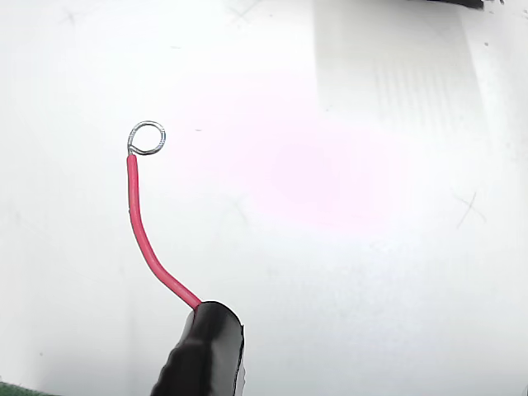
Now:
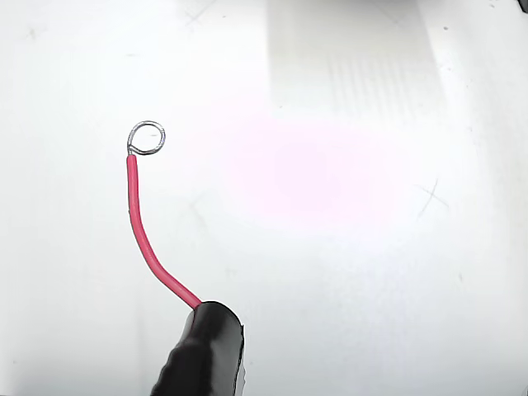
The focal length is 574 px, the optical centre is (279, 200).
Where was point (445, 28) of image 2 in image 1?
[486, 44]
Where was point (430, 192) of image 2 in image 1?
[468, 204]
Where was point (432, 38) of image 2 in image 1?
[474, 52]
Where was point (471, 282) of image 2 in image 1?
[503, 295]
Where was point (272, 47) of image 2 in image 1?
[319, 49]
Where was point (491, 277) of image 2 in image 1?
[521, 291]
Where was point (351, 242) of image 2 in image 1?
[392, 248]
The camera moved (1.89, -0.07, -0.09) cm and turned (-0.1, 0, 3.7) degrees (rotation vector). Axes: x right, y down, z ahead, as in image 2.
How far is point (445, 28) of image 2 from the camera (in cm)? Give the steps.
Match in image 1: (486, 44)
Lens distortion: too large to triangulate
Depth by eye ≈ 30.5 cm
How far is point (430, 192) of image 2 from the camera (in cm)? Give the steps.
Match in image 1: (468, 204)
Lens distortion: too large to triangulate
Depth by eye ≈ 25.7 cm
